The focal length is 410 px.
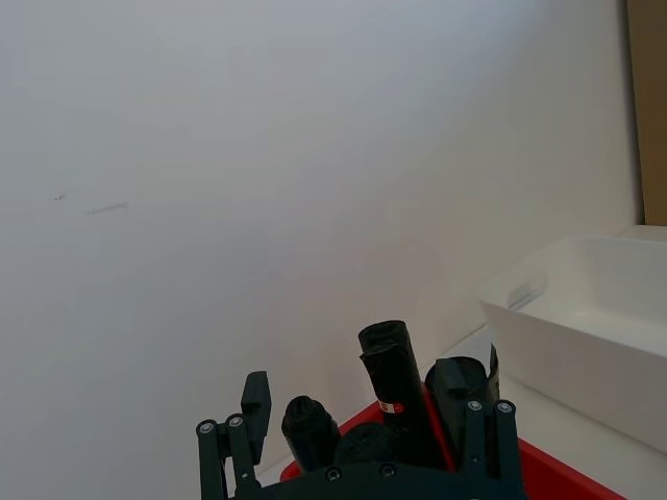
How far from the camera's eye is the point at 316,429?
313 mm

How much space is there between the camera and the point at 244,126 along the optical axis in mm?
449

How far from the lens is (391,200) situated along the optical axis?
54.4cm

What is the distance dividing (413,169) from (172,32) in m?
0.325

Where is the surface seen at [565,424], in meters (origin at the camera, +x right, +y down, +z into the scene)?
(0.241, 0.190, 0.426)

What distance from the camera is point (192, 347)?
0.445 m

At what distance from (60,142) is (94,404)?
0.257 m

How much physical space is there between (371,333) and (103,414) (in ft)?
0.928

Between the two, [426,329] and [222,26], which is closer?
[222,26]

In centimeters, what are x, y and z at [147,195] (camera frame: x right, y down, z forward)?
(-18.9, -4.9, 41.2)

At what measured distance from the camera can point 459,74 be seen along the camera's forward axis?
22.58 inches

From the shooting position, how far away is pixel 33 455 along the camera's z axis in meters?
0.387

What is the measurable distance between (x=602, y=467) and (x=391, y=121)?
433 mm

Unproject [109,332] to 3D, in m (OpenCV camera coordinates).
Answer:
(-0.225, 0.089, 0.407)

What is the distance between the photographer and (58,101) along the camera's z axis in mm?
371

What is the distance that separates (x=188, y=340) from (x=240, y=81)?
0.285m

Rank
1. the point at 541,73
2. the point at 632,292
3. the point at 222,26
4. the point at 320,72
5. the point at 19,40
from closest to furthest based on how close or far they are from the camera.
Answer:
the point at 19,40 → the point at 222,26 → the point at 320,72 → the point at 632,292 → the point at 541,73

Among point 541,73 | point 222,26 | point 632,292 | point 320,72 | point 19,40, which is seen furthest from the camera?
point 541,73

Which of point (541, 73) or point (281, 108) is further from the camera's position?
point (541, 73)

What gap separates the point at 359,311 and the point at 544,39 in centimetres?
52.1

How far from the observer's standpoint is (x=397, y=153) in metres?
0.541

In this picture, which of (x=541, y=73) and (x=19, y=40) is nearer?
(x=19, y=40)

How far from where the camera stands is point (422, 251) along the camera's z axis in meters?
0.575
